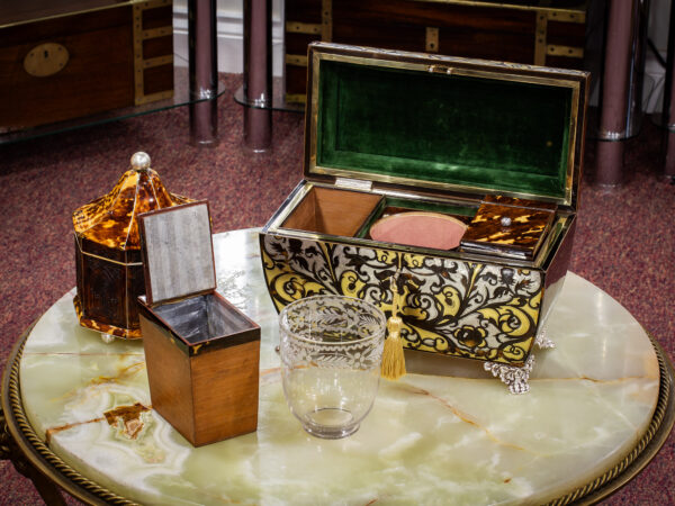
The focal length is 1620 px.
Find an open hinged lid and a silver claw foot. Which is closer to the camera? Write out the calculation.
Open hinged lid: pixel (444, 124), depth: about 189.9 cm
Silver claw foot: pixel (513, 375), depth: about 168.5 cm
Depths: 168.5 < 189.9
Closer: silver claw foot
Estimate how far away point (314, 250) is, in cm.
170.7
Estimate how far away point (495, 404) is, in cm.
164.6
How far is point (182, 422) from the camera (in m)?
1.575
